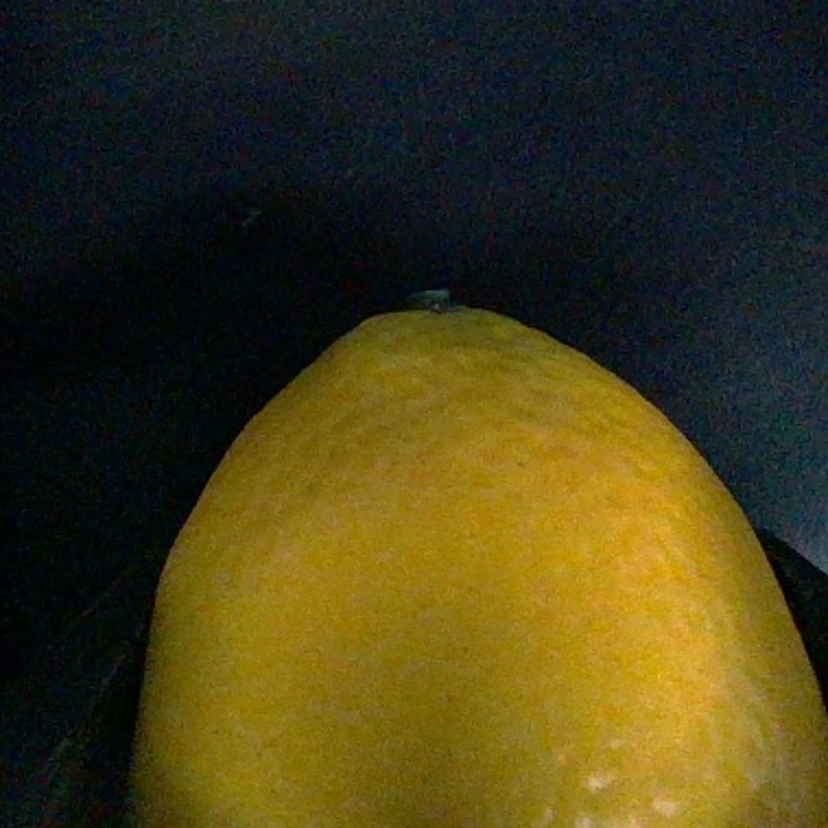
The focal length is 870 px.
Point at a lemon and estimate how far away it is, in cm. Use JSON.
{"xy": [466, 595], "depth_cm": 6.4}
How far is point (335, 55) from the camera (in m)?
0.123
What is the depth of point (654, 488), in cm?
7.2
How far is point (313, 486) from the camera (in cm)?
7.1
